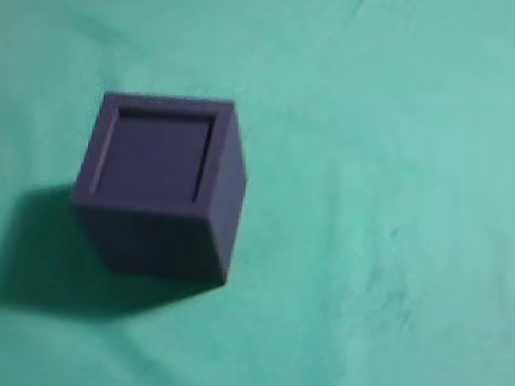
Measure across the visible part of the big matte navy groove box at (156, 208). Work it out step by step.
True span ~ 11.0 cm
Edge pixels: (145, 274), (175, 98)
Span in the image = sqrt((175 - 145)**2 + (274 - 98)**2) = 179 px
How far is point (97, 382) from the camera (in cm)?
41.5
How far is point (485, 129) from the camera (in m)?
0.482
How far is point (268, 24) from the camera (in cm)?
54.4
